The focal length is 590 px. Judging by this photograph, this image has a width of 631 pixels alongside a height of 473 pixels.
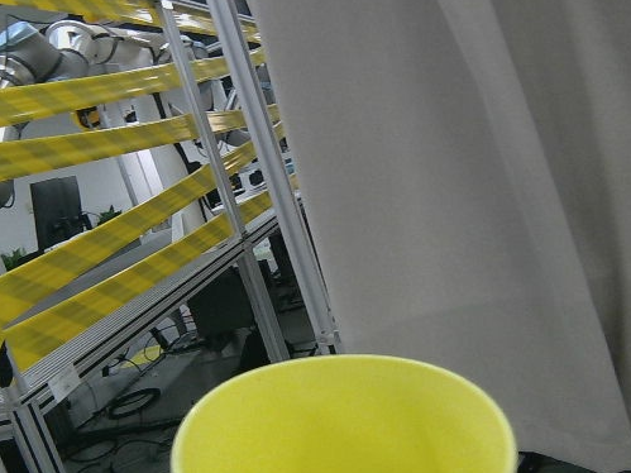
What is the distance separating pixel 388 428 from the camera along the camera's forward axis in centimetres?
15.5

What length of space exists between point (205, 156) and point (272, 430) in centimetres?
203.0

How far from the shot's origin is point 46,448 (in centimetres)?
115.4

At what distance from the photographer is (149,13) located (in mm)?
1987

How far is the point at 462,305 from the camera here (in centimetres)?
85.2

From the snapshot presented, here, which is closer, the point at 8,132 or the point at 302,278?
the point at 302,278

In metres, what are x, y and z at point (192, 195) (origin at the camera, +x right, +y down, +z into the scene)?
(-0.416, -0.140, 1.978)

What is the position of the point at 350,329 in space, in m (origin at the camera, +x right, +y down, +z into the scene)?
(0.053, 0.138, 0.878)

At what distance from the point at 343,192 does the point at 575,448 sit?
0.461 meters

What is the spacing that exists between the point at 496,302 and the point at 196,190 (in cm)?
136.6

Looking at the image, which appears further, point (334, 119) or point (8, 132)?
point (8, 132)

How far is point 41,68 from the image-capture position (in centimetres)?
160.3

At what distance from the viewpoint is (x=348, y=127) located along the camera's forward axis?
83.3cm

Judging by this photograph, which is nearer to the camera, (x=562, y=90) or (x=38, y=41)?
(x=562, y=90)

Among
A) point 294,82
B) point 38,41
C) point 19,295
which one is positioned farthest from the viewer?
point 38,41

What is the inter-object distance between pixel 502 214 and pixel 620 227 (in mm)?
138

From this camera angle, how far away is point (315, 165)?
84.5 centimetres

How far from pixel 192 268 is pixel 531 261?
1.251m

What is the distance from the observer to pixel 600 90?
682 mm

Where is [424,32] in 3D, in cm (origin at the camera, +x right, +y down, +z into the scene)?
(14.3, -26.8, 77.0)

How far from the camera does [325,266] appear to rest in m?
0.877

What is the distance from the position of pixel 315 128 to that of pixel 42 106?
0.873 metres

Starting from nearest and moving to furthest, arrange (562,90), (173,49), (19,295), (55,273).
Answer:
1. (562,90)
2. (19,295)
3. (55,273)
4. (173,49)
